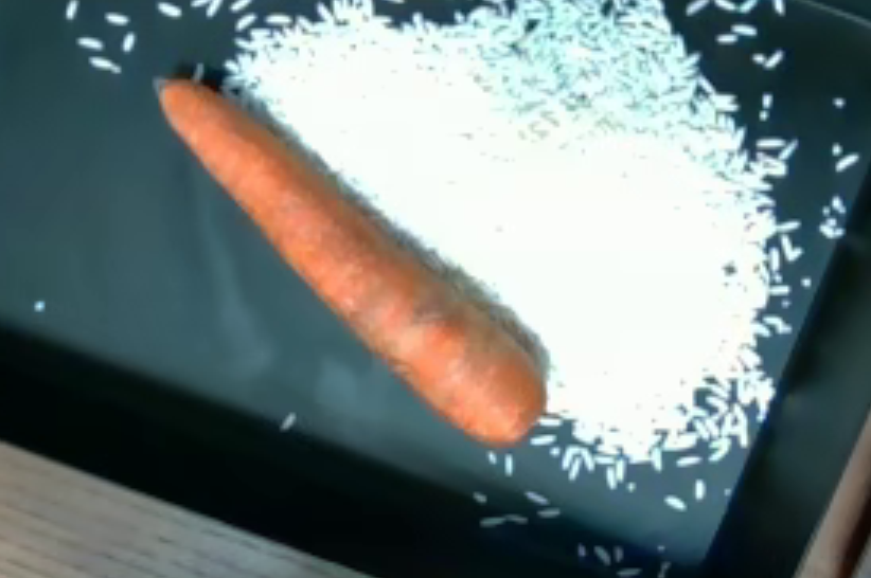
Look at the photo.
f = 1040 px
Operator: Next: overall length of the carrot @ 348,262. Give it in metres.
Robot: 0.133
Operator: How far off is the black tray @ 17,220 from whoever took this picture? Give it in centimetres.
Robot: 29.9
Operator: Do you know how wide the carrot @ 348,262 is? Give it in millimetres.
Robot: 24
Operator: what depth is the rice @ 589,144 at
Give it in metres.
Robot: 0.279
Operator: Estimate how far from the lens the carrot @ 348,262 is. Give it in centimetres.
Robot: 27.1
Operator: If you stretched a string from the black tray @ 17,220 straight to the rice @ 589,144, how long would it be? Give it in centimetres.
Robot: 16.5
